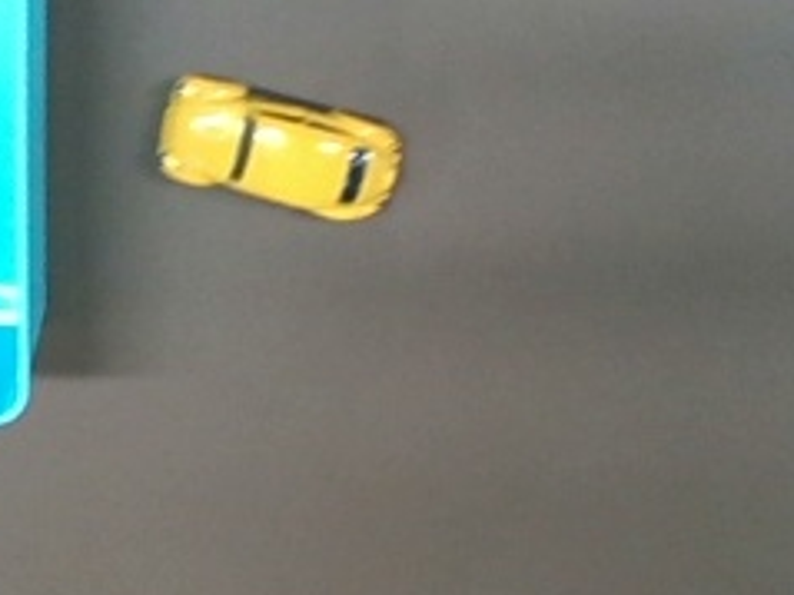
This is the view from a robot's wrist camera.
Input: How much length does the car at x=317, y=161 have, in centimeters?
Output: 10.6
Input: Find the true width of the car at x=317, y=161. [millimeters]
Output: 47
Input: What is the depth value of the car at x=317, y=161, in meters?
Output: 0.558
